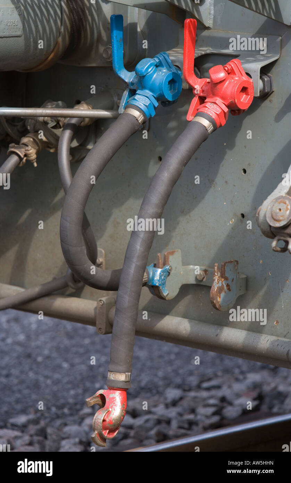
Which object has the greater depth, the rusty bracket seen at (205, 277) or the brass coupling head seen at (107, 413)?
the rusty bracket
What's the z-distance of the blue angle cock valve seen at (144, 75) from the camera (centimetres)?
approximately 188.5 centimetres
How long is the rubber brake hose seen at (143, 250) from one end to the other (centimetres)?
approximately 52.9 centimetres
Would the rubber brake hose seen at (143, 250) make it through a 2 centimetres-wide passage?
no
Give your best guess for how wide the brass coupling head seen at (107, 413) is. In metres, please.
approximately 0.069 metres
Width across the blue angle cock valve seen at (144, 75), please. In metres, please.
approximately 0.144 metres
